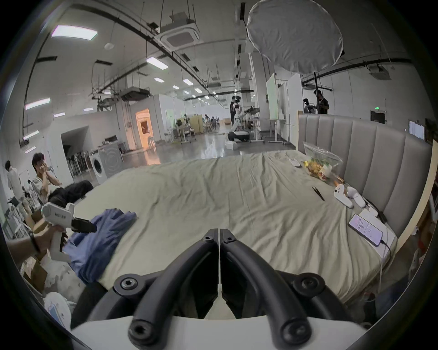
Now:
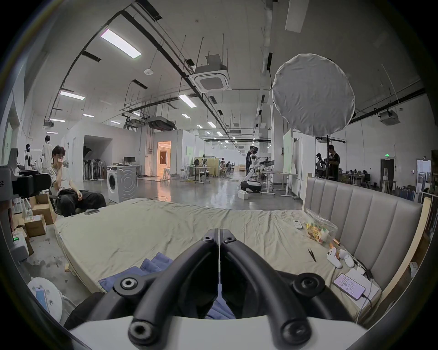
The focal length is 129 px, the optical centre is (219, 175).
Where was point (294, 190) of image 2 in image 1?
[284, 136]
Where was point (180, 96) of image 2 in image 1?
[148, 60]
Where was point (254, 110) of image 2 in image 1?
[232, 61]
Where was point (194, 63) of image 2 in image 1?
[157, 25]
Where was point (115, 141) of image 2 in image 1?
[91, 127]
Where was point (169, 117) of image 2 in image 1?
[141, 85]
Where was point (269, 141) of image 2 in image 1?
[251, 90]
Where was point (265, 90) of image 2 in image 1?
[241, 40]
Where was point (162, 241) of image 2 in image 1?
[149, 204]
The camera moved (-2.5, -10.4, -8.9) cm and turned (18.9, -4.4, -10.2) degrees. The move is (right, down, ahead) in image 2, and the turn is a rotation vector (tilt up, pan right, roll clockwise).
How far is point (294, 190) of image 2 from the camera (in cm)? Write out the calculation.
Same point in image 1: (284, 136)
Lens distortion: too large to triangulate
Depth ~ 374.0 cm
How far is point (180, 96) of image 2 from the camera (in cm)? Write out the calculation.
Same point in image 1: (148, 60)
Lens distortion: too large to triangulate
Depth ~ 406.0 cm
